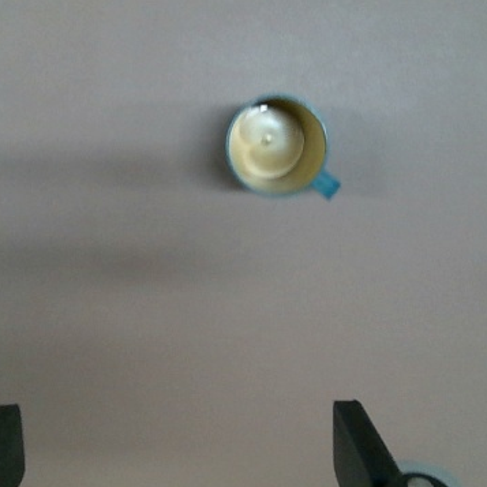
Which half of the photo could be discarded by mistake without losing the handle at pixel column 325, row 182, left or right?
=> Left.
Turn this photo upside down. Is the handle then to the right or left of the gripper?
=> Left.
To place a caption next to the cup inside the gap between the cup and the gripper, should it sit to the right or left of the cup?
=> Left.
